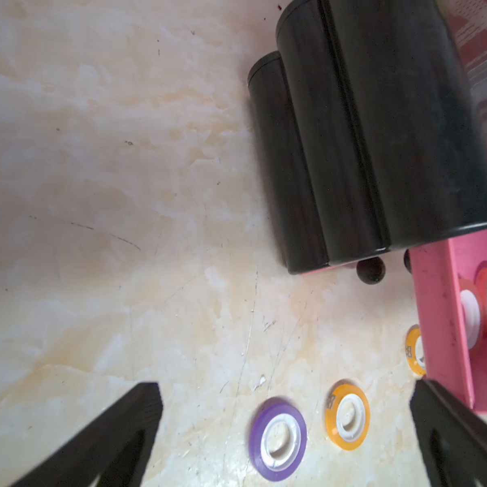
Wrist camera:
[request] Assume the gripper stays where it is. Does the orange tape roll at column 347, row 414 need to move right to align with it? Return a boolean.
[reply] false
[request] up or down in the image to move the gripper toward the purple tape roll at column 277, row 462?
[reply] down
